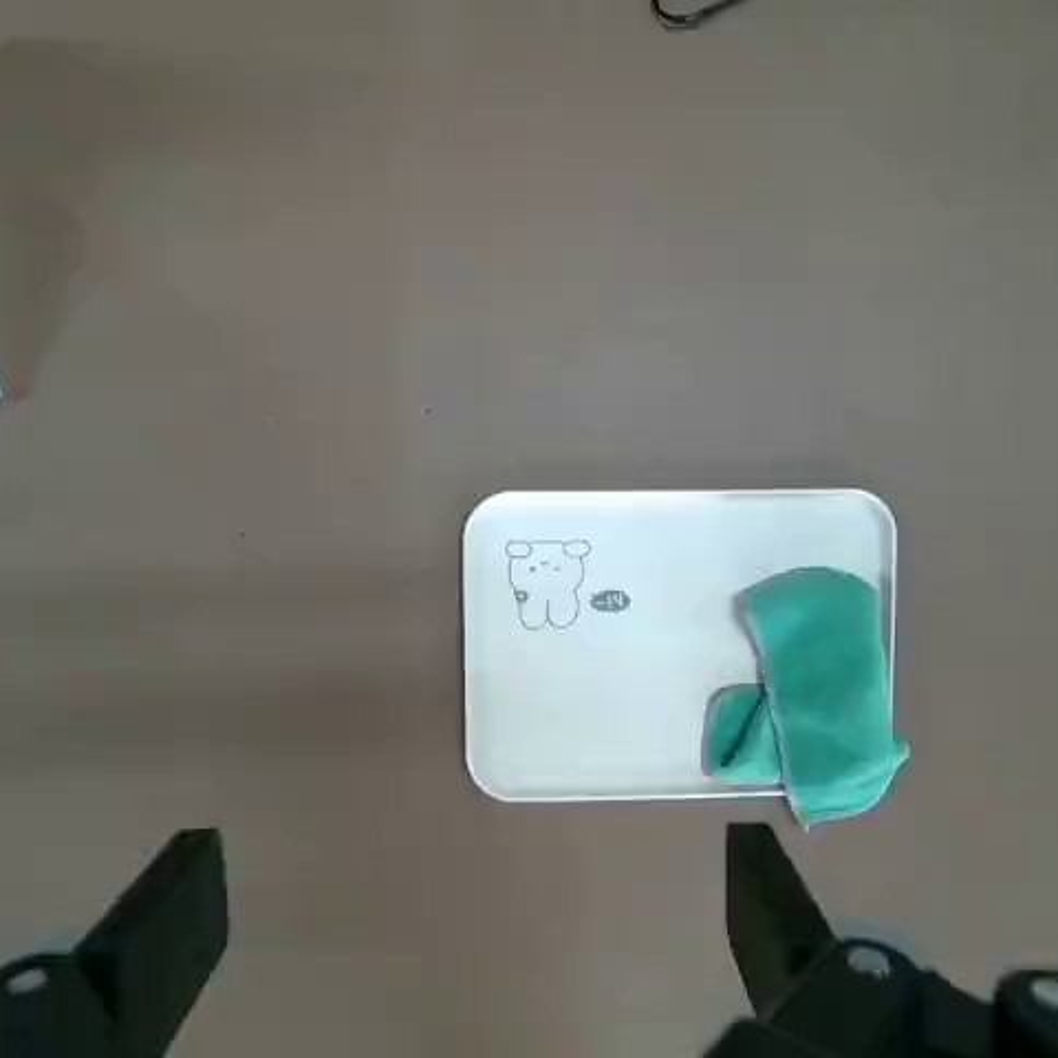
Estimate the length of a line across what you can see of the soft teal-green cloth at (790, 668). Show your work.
Real size ≈ 17.3 cm
Edge pixels: (774, 578), (819, 820)
Apparent size = √((819 − 774)² + (820 − 578)²) = 246 px
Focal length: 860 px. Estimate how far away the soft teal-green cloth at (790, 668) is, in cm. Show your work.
Distance = focal length × real size / apparent size = 860 × 17.3 / 246 = 60.5 cm
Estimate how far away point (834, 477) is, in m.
0.61
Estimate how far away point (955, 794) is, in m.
0.63
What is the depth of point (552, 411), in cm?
59.8
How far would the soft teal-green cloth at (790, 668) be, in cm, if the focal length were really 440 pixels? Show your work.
Distance = focal length × real size / apparent size = 440 × 17.3 / 246 = 30.9 cm
